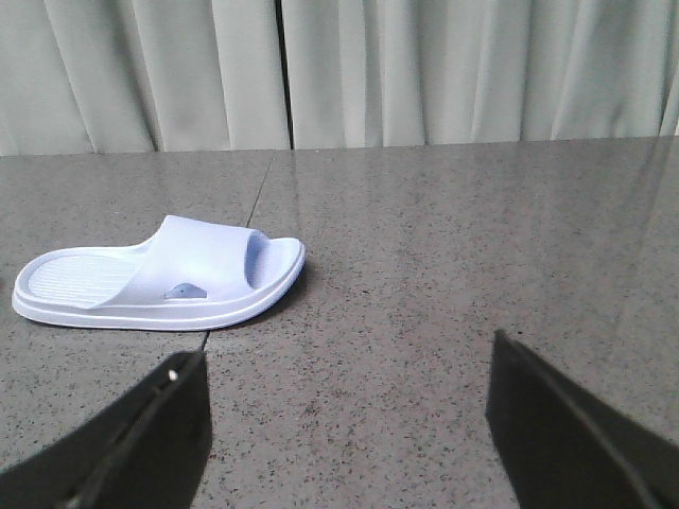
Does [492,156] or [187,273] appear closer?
[187,273]

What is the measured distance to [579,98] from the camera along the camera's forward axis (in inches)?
28.15

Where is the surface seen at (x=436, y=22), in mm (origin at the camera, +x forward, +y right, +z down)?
(688, 131, -287)

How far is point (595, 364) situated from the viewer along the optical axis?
1.189ft

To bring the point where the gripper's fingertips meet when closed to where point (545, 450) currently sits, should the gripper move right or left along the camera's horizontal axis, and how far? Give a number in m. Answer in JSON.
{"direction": "right", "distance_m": 0.032}

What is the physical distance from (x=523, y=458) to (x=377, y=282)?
0.36 metres

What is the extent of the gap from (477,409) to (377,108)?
50.2cm

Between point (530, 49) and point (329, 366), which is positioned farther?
point (530, 49)

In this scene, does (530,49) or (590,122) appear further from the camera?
(590,122)

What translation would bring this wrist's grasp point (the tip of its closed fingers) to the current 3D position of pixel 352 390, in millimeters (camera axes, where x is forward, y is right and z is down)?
(233, 8, 67)

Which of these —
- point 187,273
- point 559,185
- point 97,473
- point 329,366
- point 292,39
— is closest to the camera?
point 97,473

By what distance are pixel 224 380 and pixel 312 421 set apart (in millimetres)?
74

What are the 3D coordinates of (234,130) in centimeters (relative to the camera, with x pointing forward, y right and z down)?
(75.0, -14.5, -16.0)

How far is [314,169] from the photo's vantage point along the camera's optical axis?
69.3 cm

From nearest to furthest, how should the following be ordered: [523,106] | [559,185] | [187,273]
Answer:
[187,273] < [559,185] < [523,106]

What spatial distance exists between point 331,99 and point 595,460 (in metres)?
0.70

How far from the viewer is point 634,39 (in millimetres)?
683

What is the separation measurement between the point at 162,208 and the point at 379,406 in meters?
0.38

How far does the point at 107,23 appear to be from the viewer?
0.68 metres

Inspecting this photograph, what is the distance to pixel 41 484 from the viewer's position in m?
0.07

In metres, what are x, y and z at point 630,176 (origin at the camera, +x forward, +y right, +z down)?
(0.629, 0.351, -0.079)

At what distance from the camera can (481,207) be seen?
1.885 feet

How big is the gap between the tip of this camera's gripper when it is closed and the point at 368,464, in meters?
0.21

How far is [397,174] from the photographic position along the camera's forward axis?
66.7cm

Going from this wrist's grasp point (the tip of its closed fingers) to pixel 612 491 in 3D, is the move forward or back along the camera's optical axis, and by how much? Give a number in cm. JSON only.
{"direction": "back", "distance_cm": 5.0}

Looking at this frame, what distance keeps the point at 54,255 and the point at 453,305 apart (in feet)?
1.13

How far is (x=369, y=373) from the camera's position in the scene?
0.36 metres
